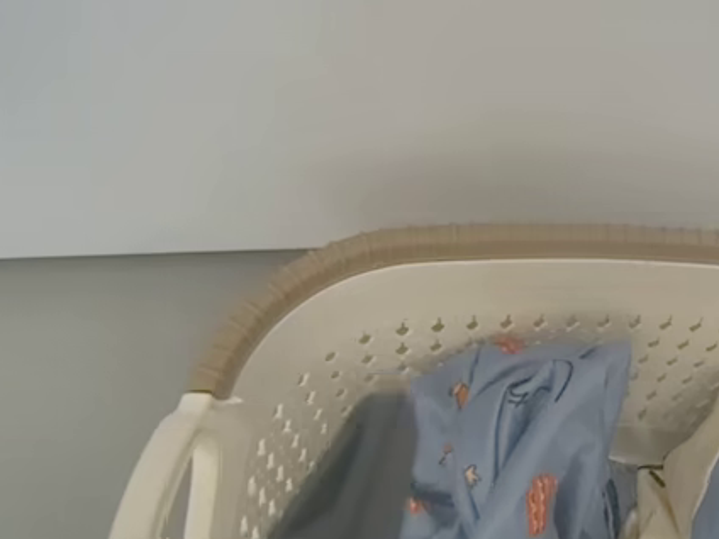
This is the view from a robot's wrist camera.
<question>Where along the depth axis is the spot at pixel column 334, row 22, counting from the camera in centimeters?</question>
<answer>27.1 centimeters</answer>
<question>Where along the depth axis is the spot at pixel column 251, row 66, counting from the camera in centimeters?</question>
<answer>29.0 centimeters</answer>
<question>Where along the depth axis is the spot at pixel column 51, row 356, counting from the camera in centimeters?</question>
<answer>42.7 centimeters</answer>
<question>Where along the depth axis is the spot at pixel column 261, row 417, counting from the camera in centimeters?</question>
<answer>28.7 centimeters</answer>
<question>Where along the depth axis is the spot at pixel column 27, row 497, counting from the camera in centimeters?</question>
<answer>40.3 centimeters</answer>
<question>Where along the depth axis is the spot at pixel column 616, row 7, counting from the camera in centimeters?</question>
<answer>26.0 centimeters</answer>
<question>Please report the distance between the lens and the spot at pixel column 504, row 327. Answer in centimeters.</question>
<answer>31.9 centimeters</answer>
